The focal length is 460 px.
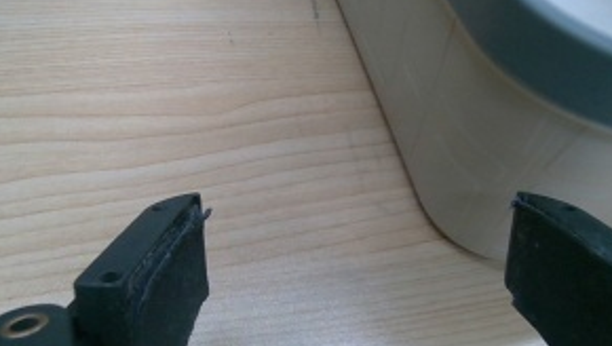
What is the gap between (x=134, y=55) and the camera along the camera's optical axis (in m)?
0.200

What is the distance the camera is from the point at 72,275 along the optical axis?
13.9 centimetres

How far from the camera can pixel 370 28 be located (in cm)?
18.7

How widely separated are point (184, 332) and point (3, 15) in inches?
7.72

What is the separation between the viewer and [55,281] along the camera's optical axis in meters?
0.137

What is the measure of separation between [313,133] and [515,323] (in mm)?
98

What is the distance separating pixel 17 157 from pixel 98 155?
0.090ft

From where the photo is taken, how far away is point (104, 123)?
176 mm

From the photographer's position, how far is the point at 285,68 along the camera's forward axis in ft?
0.670

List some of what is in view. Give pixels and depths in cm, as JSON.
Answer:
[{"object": "tub wall", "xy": [499, 155], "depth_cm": 10.6}]

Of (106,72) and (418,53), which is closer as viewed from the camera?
(418,53)

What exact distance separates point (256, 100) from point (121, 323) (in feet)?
0.446

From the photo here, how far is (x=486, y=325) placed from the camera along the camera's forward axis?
140 mm

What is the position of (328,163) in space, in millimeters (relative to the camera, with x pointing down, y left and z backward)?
(-3, -8, -174)

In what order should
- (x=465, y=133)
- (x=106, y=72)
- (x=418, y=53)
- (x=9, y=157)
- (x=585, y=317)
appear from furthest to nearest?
(x=106, y=72) → (x=9, y=157) → (x=418, y=53) → (x=465, y=133) → (x=585, y=317)

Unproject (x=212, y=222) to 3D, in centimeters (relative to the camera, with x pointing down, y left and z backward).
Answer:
(1.7, 3.2, -15.5)

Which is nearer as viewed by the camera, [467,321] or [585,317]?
[585,317]

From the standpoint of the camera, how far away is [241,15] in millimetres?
224
